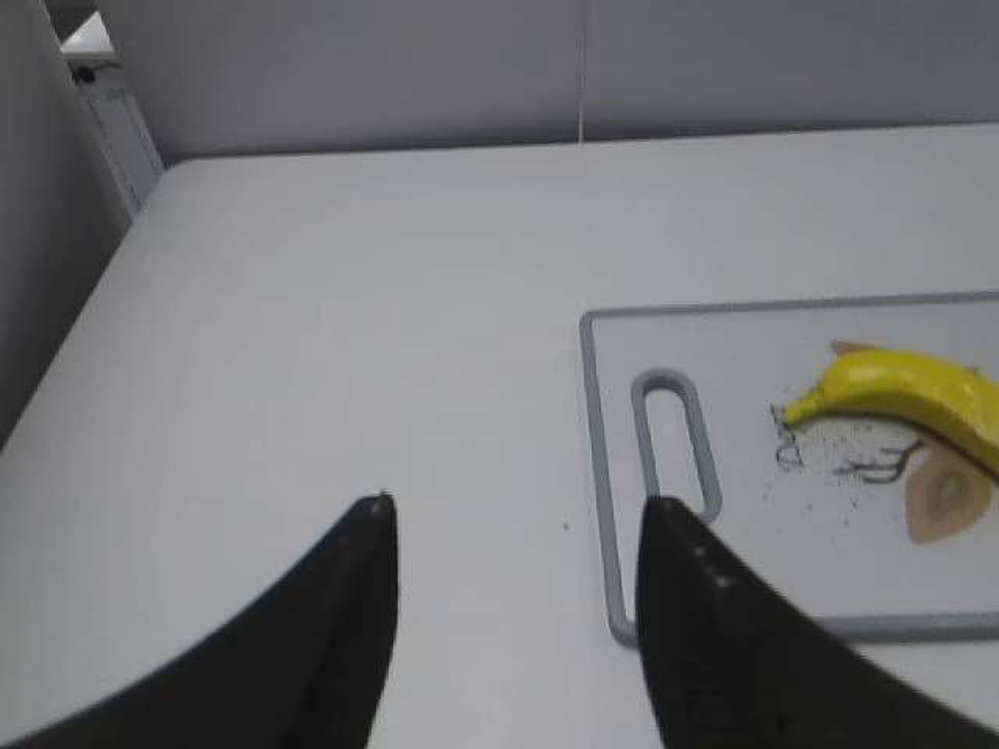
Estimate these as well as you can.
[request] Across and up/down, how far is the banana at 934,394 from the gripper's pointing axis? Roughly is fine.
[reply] Move 23 cm right and 10 cm down.
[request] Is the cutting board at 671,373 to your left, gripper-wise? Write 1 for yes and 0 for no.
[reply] 0
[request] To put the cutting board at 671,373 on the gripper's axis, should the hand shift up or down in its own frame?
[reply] You'd move down.
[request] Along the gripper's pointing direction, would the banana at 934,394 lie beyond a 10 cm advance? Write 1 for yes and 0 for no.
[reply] 1
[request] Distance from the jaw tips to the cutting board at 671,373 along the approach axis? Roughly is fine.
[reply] 35 cm more.
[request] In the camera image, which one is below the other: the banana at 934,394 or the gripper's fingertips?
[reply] The gripper's fingertips appear below the banana at 934,394 in the camera image.
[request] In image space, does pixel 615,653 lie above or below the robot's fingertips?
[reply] In the frame, pixel 615,653 is below the robot's fingertips.
